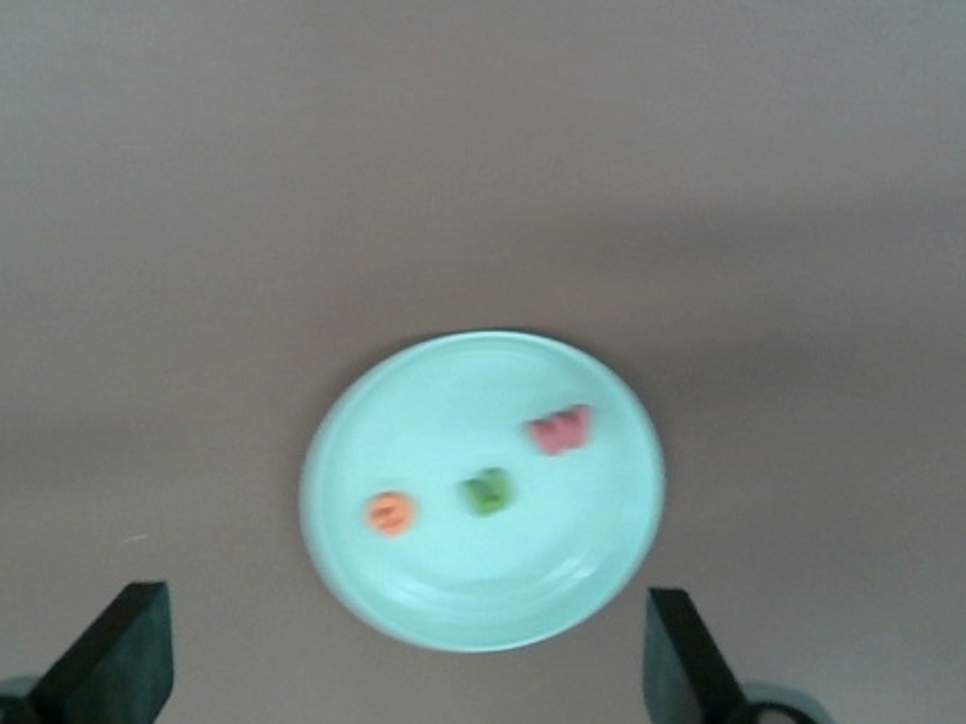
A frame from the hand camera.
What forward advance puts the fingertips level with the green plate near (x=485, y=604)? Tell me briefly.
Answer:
It's 30.9 centimetres.
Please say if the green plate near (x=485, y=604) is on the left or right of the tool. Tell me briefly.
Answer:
Right.
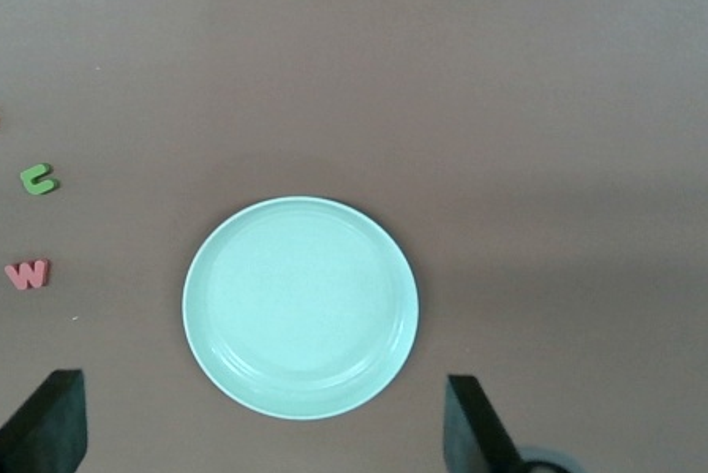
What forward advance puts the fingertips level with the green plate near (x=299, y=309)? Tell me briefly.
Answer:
It's 35.9 centimetres.
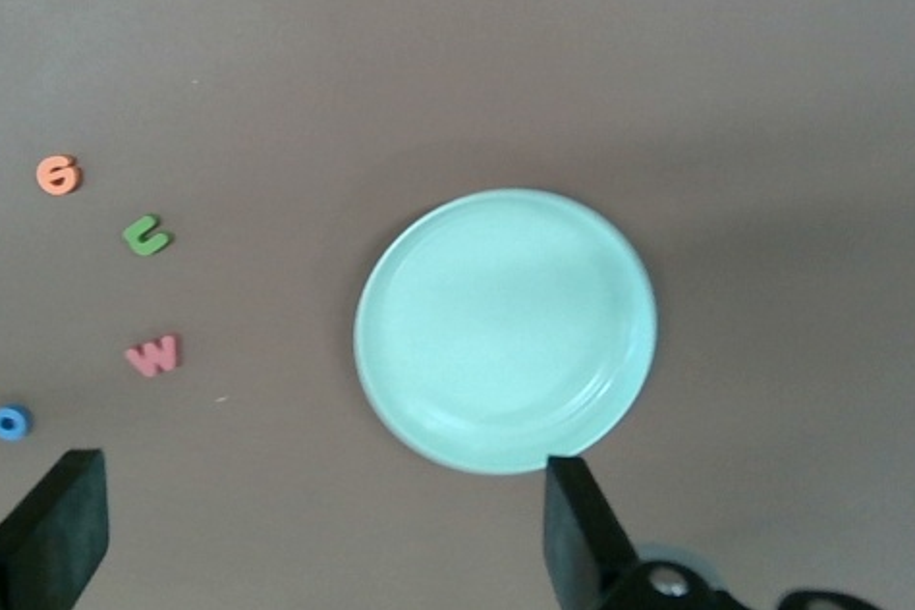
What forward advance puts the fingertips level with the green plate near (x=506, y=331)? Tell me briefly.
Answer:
It's 34.3 centimetres.
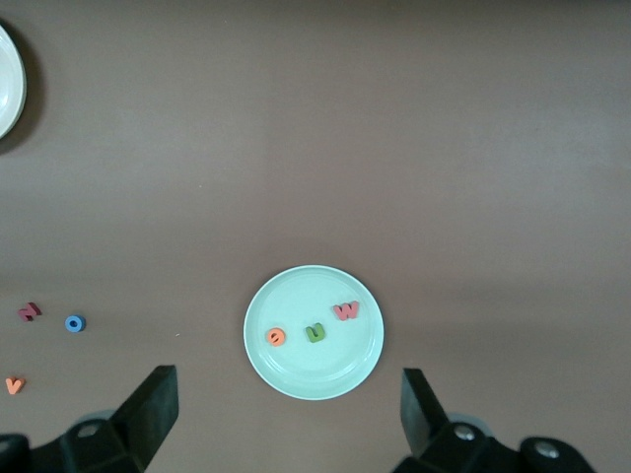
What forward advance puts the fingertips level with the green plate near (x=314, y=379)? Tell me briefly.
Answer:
It's 37.9 centimetres.
